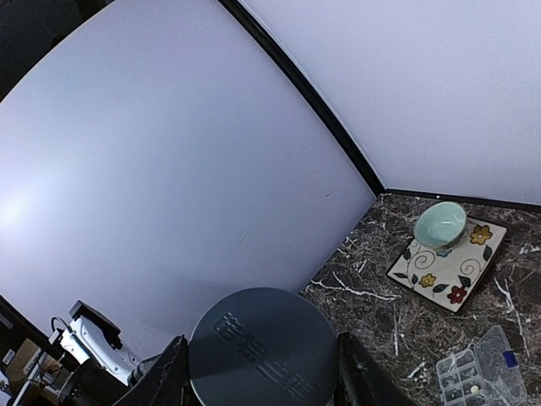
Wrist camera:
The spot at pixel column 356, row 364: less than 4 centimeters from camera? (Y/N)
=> N
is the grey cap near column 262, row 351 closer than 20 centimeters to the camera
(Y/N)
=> Y
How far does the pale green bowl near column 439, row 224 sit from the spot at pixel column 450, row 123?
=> 21.4 centimeters
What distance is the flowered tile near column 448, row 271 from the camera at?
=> 47.9 centimeters
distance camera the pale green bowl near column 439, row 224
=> 53.4 centimeters
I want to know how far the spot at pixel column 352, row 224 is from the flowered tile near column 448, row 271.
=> 42.3 centimeters
